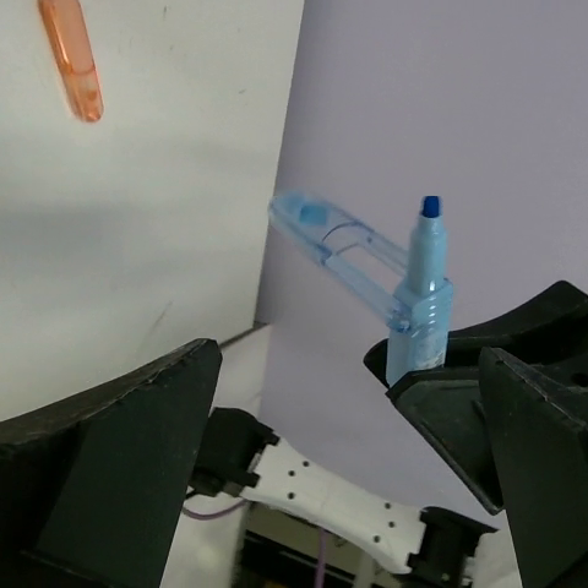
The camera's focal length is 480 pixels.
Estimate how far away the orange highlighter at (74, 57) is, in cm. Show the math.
Physical span ≈ 2.5 cm
Edges: (57, 63), (92, 52)
Span in pixels = √((92 - 57)² + (63 - 52)²) = 37 px
Distance from the camera = focal length · physical span / span in pixels = 480 · 2.5 / 37 = 32.4 cm
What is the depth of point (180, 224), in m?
0.527
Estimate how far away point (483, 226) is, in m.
0.683
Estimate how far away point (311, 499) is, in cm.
49.9
